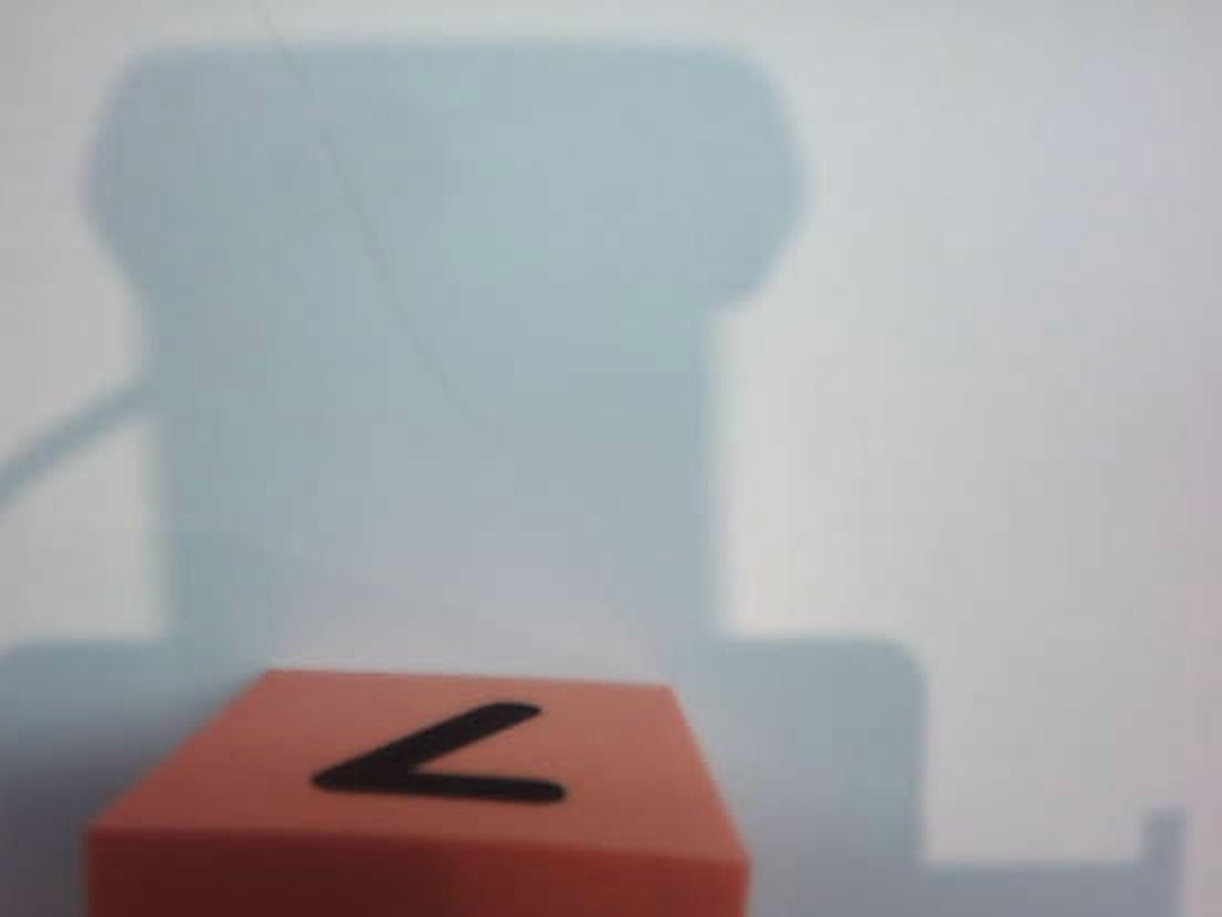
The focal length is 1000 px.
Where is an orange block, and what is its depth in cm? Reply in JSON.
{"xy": [377, 869], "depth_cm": 7.3}
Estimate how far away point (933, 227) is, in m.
0.123
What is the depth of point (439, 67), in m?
0.121
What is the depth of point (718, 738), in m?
0.129
